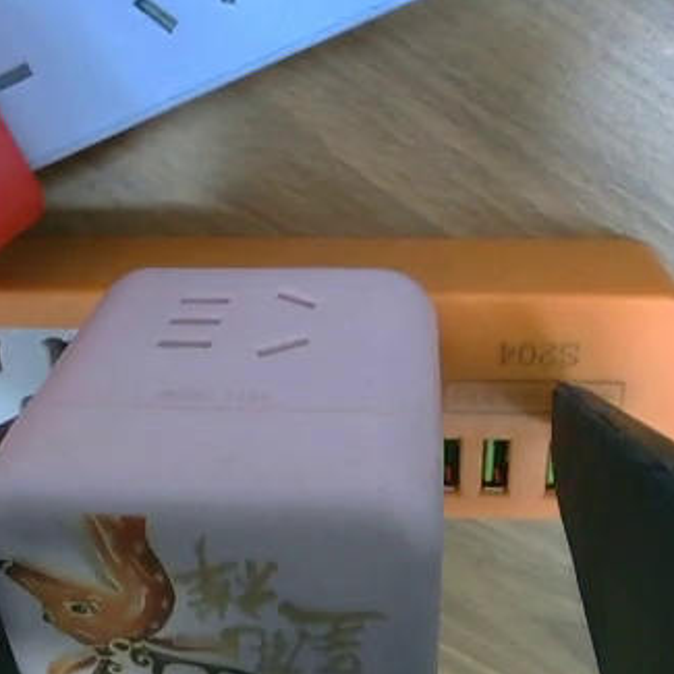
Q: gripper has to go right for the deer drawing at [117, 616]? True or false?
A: False
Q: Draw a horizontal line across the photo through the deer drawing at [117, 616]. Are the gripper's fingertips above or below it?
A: Above
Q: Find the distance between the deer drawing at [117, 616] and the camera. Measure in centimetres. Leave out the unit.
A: 9.9
